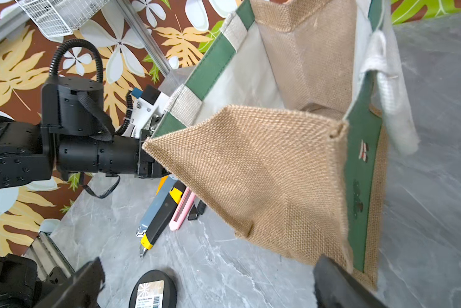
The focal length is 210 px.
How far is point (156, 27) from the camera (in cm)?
81.6
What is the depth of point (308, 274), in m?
0.277
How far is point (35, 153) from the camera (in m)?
0.272
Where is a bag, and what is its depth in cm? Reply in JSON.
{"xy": [268, 136], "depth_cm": 16.3}
